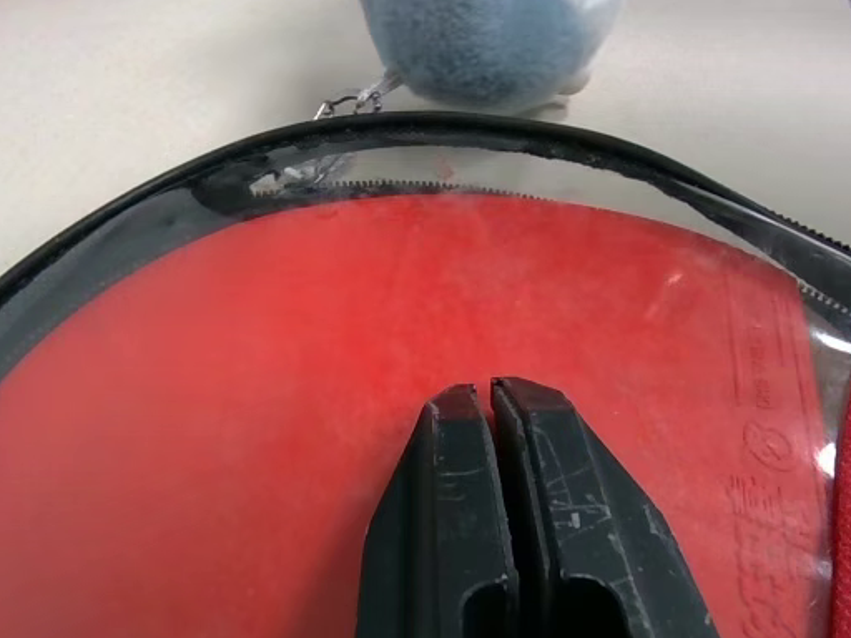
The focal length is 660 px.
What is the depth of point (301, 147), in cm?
15.0
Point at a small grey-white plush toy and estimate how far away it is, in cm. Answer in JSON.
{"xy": [492, 19], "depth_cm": 15.1}
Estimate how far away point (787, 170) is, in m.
0.167
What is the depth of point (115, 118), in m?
0.211
